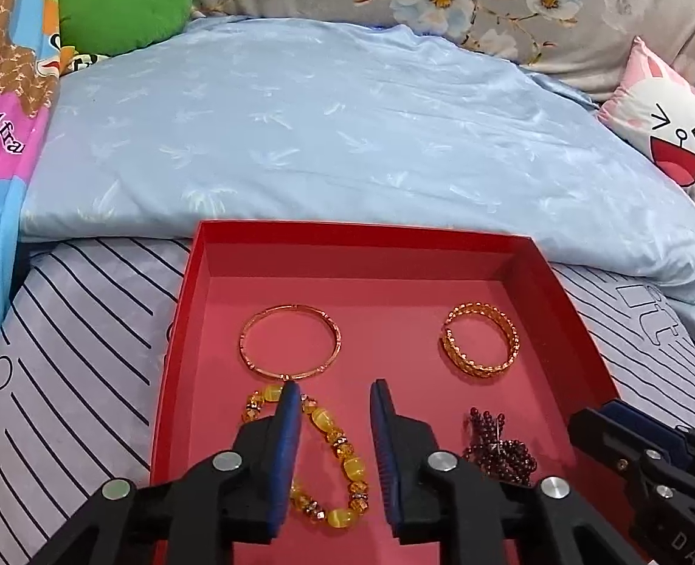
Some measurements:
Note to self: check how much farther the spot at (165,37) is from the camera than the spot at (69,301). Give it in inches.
15.8
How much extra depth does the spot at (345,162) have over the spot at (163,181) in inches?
2.4
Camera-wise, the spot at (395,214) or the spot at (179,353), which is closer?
spot at (179,353)
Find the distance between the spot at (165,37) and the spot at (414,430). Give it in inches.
34.6
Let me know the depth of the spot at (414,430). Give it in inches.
3.6
